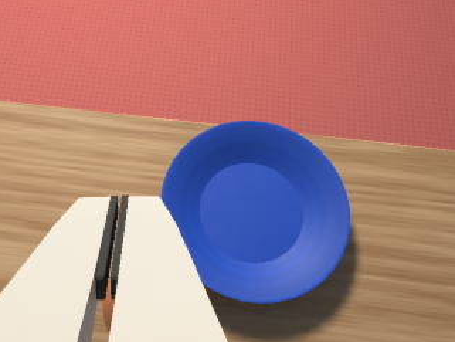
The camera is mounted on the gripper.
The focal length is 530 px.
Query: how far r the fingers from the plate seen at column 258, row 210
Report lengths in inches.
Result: I'd put it at 15.4 in.
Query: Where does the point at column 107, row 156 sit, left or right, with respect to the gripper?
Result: The answer is left.
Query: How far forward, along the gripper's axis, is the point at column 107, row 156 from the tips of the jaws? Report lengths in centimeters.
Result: Looks like 37.9 cm.
